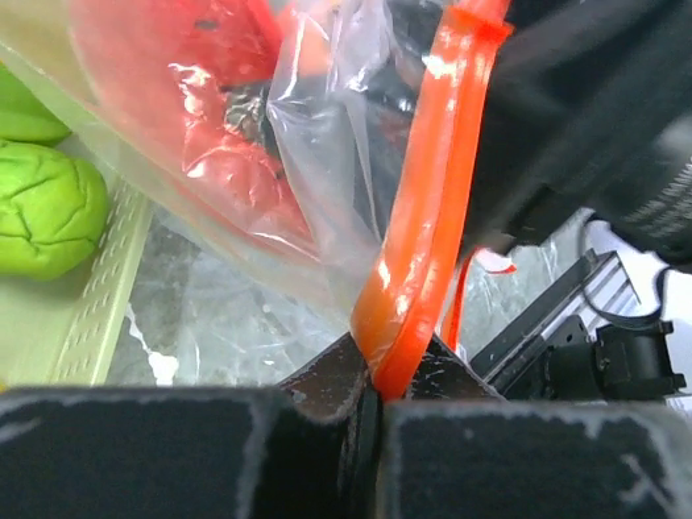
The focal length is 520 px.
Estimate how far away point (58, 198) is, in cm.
23.8
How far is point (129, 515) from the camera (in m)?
0.030
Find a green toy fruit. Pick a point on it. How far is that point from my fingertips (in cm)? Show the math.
Where the fingertips would meet: at (424, 305), depth: about 14.9 cm
Green toy fruit: at (54, 194), depth: about 23.7 cm
Ahead = object depth - fingertip depth = 23.7 - 14.9 = 8.8 cm
Right of the fingertips: about -17.1 cm
Down from the fingertips: about -4.0 cm
Total distance = sqrt(ahead^2 + right^2 + down^2) = sqrt(8.8^2 + (-17.1)^2 + (-4.0)^2) = 19.6 cm
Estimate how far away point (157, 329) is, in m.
0.311
